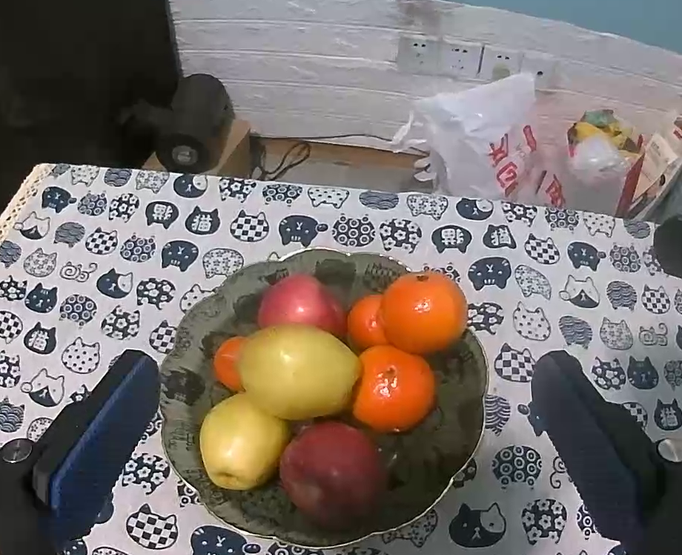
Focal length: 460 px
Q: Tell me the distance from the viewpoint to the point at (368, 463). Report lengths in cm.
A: ~27.3 cm.
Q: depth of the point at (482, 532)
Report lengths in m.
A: ~0.277 m.
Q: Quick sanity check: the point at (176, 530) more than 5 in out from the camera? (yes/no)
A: Yes.
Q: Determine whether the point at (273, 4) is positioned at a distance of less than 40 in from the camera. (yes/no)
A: Yes.
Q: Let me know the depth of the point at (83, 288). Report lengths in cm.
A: ~41.7 cm.
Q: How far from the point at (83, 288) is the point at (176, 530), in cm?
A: ~26.4 cm.
